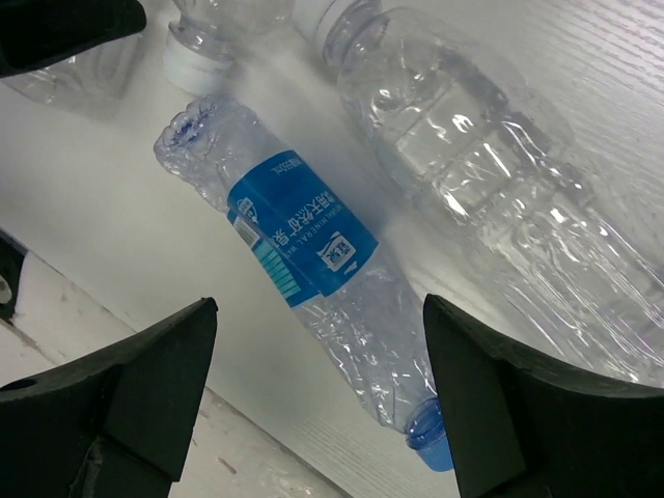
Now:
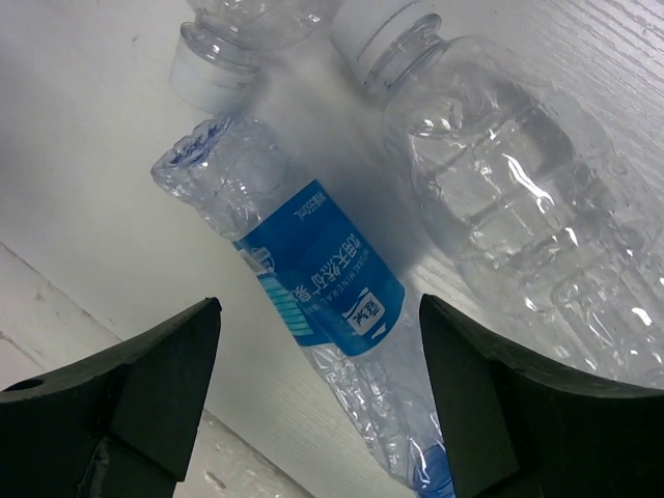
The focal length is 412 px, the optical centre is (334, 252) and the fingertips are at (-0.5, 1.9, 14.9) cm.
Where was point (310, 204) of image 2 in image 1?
[286, 164]
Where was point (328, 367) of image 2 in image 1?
[317, 323]
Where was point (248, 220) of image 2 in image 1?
[232, 177]
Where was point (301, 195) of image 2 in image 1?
[278, 157]
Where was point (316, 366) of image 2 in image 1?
[308, 325]
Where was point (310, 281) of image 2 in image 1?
[287, 225]
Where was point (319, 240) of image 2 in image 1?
[294, 192]
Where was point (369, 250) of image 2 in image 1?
[343, 206]
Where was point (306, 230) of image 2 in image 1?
[282, 184]
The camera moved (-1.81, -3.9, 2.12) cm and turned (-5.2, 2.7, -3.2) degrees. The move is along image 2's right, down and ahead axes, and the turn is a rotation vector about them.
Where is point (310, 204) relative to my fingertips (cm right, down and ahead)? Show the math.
Same point in image 1: (286, 164)
Lens distortion: small
With the camera's turn undone = (286, 164) rotated by (5.2, -2.7, 3.2) degrees = (271, 120)
Parallax in y = 120 − 204 = -84 px
Pixels from centre = 120 − 252 = -132 px
Depth = (focal length × move down − pixels from centre × move ahead) ÷ parallax = (412 × (-3.9) − (-132) × 2.12) ÷ (-84) = (-1606.8 − (-279.84)) ÷ (-84) = -1326.96 ÷ (-84) = 15.8 cm
Right of the camera = (x − centre x) × depth ÷ focal length = (310 − 334) × 15.8 ÷ 412 = -0.9 cm
Down from the camera = (y − centre y) × depth ÷ focal length = (204 − 252) × 15.8 ÷ 412 = -1.8 cm
Offset = (right, down, depth) − fingertips = (-0.9, -1.8, 15.8) − (-0.5, 1.9, 14.9) = (-0.4, -3.7, 0.9) cm
Would the fingertips close on that exact spot? no
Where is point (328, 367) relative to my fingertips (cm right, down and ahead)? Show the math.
Same point in image 1: (317, 323)
Lens distortion: small
With the camera's turn undone = (317, 323) rotated by (5.2, -2.7, 3.2) degrees = (295, 284)
Parallax in y = 284 − 367 = -83 px
Pixels from centre = 284 − 252 = 32 px
Depth = (focal length × move down − pixels from centre × move ahead) ÷ parallax = (412 × (-3.9) − 32 × 2.12) ÷ (-83) = (-1606.8 − 67.84) ÷ (-83) = -1674.64 ÷ (-83) = 20.2 cm
Right of the camera = (x − centre x) × depth ÷ focal length = (328 − 334) × 20.2 ÷ 412 = -0.3 cm
Down from the camera = (y − centre y) × depth ÷ focal length = (367 − 252) × 20.2 ÷ 412 = 5.6 cm
Offset = (right, down, depth) − fingertips = (-0.3, 5.6, 20.2) − (-0.5, 1.9, 14.9) = (0.2, 3.7, 5.3) cm
Would the fingertips close on that exact spot? no
